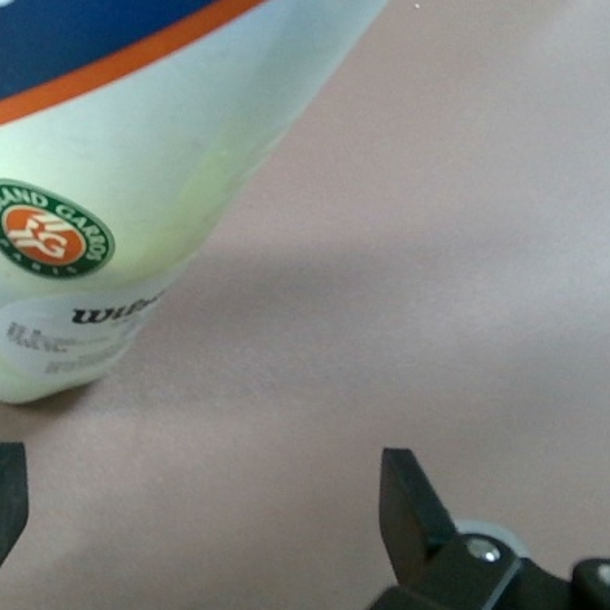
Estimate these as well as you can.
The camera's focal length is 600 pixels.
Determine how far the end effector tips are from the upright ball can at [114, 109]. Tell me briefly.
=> From the fingertips, the distance to the upright ball can at [114, 109] comes to 11.1 cm.
